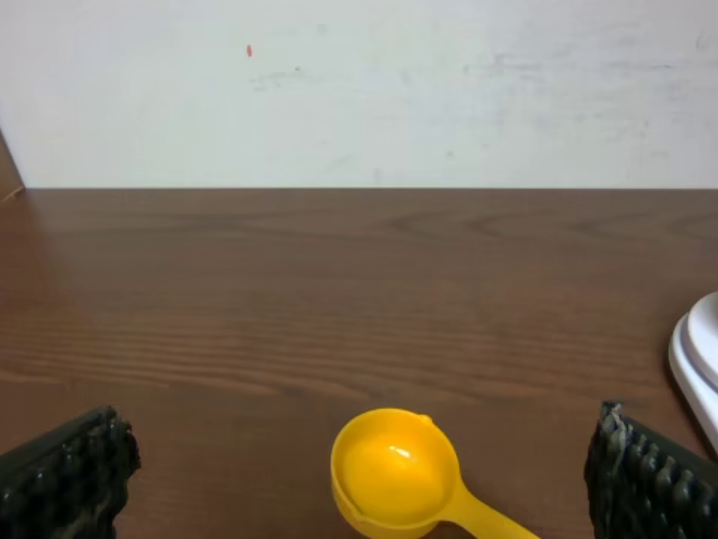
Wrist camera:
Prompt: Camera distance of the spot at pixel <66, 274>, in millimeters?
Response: 467 mm.

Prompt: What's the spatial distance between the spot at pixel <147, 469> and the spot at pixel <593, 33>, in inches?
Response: 22.0 in.

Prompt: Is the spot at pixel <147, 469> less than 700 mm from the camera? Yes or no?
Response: Yes.

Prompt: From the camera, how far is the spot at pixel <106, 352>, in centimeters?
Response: 36.8 cm.

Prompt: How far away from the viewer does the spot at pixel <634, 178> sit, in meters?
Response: 0.572 m.

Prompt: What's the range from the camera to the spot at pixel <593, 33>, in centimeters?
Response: 49.9 cm.

